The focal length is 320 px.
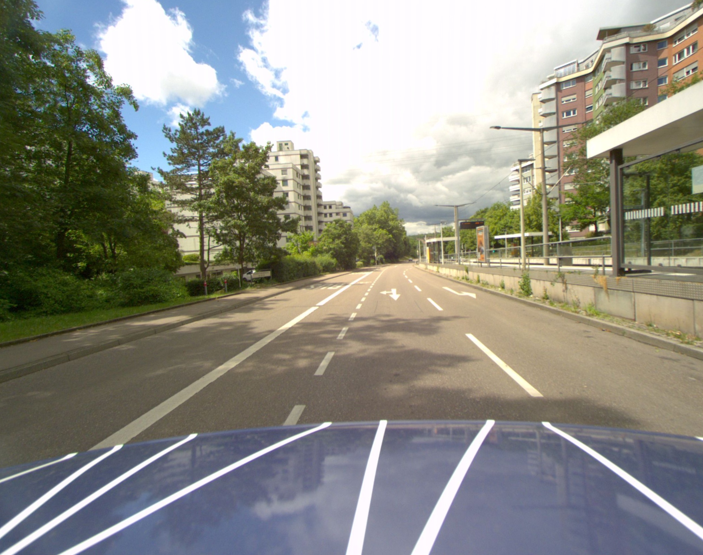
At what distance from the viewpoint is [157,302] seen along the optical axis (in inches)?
565

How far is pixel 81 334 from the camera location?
851cm

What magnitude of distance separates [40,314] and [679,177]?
40.7 metres

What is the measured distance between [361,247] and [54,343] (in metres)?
49.6

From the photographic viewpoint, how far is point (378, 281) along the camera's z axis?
2392cm

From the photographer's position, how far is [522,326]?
278 inches

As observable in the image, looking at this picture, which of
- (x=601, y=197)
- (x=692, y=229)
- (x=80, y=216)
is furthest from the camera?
(x=601, y=197)

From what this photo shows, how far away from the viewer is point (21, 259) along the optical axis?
495 inches

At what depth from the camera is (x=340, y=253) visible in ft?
144

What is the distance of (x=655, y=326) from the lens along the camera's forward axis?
205 inches

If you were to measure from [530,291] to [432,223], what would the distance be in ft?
230

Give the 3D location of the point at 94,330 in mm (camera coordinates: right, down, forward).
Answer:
(-6437, 1302, 8897)

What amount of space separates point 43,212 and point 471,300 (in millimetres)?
17022

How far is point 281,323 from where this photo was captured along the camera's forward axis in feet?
30.7

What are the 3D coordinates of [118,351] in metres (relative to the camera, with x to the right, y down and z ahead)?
(-4.65, 1.48, 7.05)

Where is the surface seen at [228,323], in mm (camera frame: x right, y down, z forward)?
(-3442, 1301, 9636)

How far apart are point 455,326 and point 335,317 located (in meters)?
3.69

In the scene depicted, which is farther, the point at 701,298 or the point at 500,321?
the point at 500,321

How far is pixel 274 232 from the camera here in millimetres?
22343

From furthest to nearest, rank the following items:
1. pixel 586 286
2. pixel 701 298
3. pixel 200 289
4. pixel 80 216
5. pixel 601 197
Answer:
pixel 601 197
pixel 200 289
pixel 80 216
pixel 586 286
pixel 701 298

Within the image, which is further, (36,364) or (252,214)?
(252,214)

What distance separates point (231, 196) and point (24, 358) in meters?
13.5

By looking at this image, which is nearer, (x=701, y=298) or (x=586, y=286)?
(x=701, y=298)
